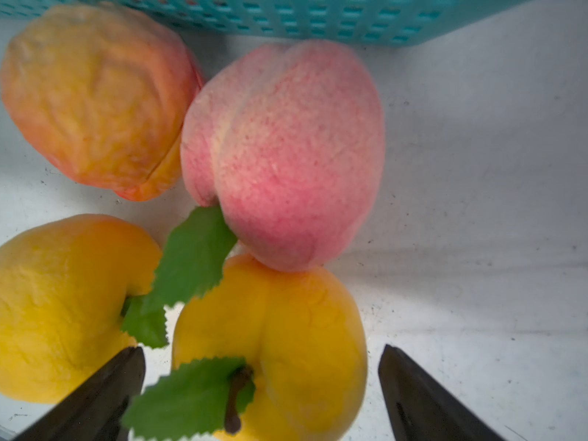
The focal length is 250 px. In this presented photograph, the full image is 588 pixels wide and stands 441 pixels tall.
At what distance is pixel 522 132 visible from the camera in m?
0.124

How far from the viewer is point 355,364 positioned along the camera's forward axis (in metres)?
0.085

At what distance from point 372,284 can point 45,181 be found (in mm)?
213

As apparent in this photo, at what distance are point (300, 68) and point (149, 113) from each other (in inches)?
2.29

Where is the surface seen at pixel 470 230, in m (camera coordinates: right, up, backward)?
(0.084, -0.005, -0.132)

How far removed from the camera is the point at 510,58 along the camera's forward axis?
0.120 m

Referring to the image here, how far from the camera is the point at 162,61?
8.4 centimetres

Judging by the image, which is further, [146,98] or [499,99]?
[499,99]

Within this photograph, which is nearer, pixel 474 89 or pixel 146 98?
pixel 146 98

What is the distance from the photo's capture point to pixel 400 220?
0.438 ft

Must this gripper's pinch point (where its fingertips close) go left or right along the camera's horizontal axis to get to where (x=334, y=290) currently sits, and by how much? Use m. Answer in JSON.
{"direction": "right", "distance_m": 0.026}

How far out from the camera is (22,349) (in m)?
0.075

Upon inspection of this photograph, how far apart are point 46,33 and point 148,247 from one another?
8.5 cm

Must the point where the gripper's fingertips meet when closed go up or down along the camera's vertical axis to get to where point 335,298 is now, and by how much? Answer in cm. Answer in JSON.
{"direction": "up", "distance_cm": 2.5}

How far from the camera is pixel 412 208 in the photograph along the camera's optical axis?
0.132 metres

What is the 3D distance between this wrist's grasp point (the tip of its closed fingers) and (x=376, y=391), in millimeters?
90

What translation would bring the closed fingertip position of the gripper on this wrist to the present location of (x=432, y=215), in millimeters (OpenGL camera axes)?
(79, 53, -38)

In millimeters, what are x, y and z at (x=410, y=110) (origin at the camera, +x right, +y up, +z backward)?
(54, 49, -125)

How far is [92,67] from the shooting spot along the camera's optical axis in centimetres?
7.1

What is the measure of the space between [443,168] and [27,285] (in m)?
0.180

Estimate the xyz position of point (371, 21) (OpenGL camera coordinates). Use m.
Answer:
(0.027, 0.066, -0.092)

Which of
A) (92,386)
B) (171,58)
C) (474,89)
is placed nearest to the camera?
(92,386)

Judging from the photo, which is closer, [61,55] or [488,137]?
[61,55]

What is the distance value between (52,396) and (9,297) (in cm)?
3.8

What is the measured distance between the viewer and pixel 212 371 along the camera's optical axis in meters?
0.074

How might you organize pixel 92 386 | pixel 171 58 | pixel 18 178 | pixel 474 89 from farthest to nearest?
pixel 18 178 → pixel 474 89 → pixel 171 58 → pixel 92 386

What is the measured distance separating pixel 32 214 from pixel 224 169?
0.180 metres
